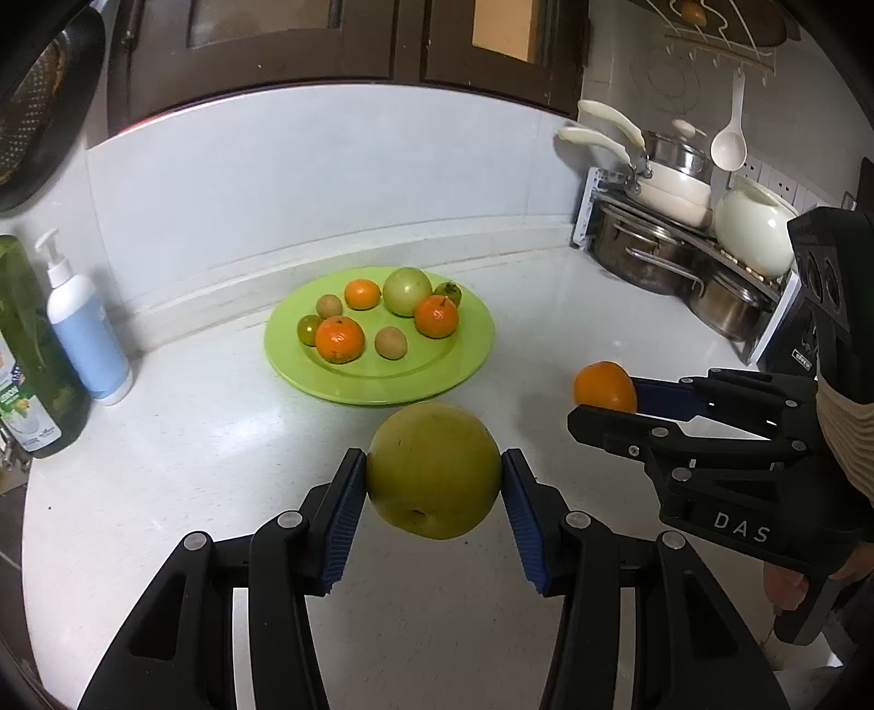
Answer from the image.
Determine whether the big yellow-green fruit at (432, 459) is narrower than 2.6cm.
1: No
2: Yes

1

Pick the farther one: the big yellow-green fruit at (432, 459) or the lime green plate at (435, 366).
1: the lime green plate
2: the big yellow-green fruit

1

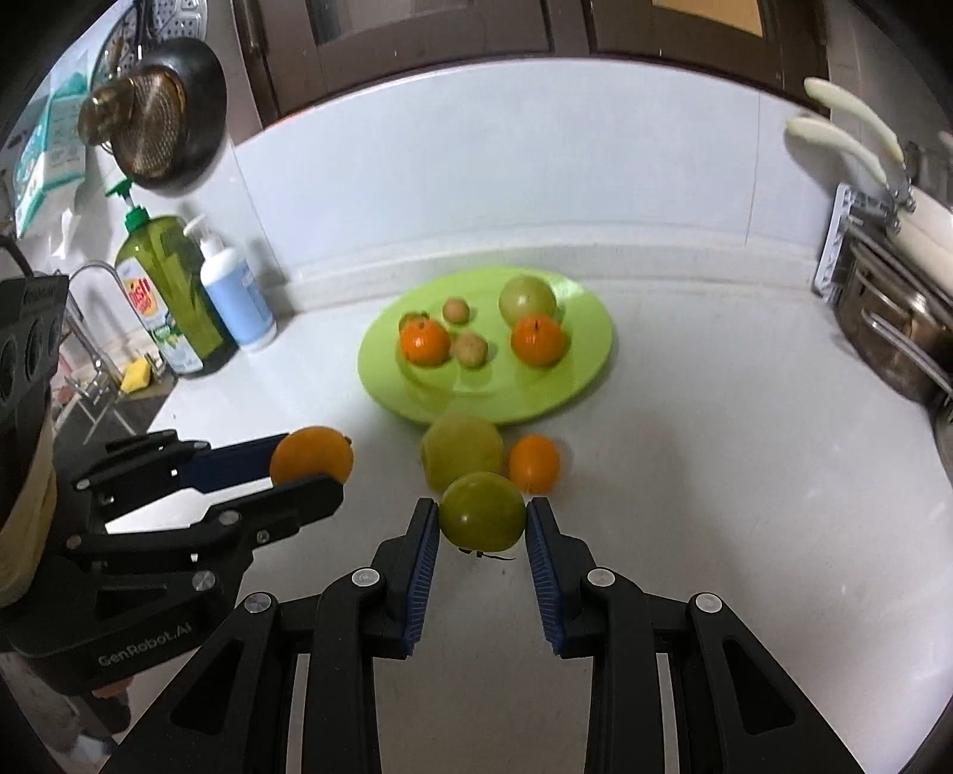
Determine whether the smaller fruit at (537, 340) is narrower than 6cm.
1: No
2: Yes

2

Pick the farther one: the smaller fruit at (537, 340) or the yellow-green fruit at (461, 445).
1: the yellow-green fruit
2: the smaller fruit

2

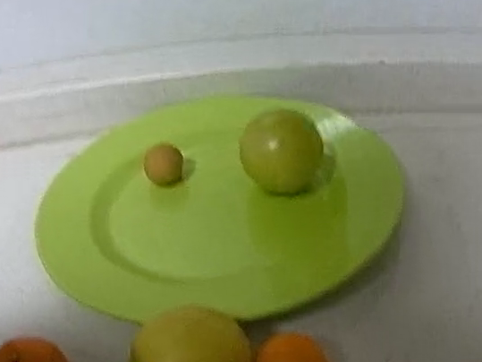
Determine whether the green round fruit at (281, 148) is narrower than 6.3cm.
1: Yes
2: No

1

